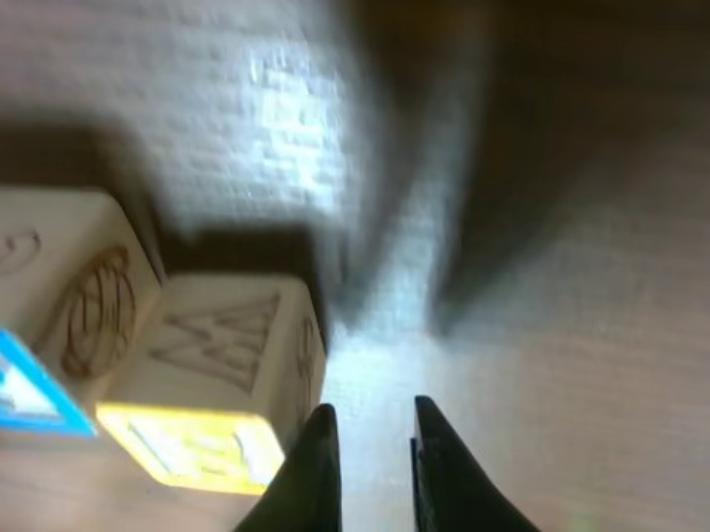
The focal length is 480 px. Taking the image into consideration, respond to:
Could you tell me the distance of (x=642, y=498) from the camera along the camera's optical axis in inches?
5.45

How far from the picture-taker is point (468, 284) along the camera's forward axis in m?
0.087

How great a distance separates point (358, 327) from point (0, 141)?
71 millimetres

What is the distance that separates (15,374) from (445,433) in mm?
65

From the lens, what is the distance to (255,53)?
0.063 meters

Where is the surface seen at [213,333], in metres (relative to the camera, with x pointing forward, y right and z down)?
(0.083, -0.024, 0.012)

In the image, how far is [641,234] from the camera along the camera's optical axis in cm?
7.4

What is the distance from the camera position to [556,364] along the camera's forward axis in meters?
0.100

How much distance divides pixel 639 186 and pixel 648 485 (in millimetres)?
105

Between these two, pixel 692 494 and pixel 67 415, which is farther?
pixel 692 494

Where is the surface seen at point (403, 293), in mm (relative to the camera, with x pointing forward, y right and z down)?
(91, 9, 5)

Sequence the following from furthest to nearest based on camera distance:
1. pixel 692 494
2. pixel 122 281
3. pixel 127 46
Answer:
pixel 692 494 → pixel 122 281 → pixel 127 46

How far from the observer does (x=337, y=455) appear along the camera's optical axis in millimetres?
78

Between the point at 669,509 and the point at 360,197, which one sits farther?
the point at 669,509

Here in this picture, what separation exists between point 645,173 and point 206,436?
3.05 inches

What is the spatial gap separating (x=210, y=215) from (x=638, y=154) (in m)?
0.067

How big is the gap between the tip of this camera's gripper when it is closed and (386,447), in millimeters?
47

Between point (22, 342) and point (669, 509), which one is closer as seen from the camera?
point (22, 342)

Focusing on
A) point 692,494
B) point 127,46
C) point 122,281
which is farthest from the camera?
point 692,494

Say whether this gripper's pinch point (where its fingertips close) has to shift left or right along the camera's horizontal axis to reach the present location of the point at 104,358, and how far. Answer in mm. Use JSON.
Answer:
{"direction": "left", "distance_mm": 43}

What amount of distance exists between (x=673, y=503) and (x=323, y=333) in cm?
11.9

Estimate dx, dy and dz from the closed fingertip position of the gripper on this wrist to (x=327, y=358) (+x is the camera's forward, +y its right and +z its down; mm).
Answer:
(16, -7, -13)

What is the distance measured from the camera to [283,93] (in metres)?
0.066

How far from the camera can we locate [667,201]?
69mm

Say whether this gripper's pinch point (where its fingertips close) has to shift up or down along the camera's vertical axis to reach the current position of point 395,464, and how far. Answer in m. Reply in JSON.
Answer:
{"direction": "down", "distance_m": 0.026}

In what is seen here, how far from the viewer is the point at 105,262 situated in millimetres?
81

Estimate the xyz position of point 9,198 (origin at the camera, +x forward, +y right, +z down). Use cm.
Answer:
(8.1, -5.8, -1.1)
